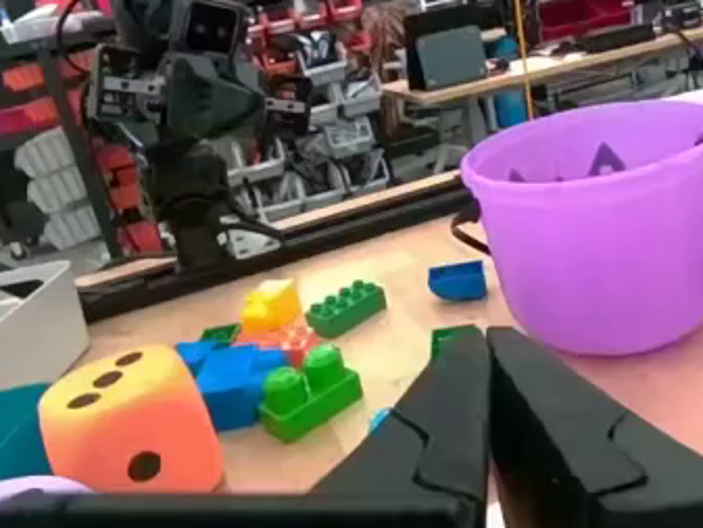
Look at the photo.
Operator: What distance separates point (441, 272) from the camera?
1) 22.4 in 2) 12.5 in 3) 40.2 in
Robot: 1)
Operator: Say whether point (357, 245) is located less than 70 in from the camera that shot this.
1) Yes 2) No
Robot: 1)
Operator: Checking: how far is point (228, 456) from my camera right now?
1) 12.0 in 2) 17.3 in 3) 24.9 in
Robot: 2)
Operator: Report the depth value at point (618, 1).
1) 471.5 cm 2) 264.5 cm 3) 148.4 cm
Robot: 1)
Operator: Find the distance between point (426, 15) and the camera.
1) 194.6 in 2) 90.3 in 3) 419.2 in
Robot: 2)
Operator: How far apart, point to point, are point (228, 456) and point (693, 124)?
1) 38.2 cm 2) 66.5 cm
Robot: 1)
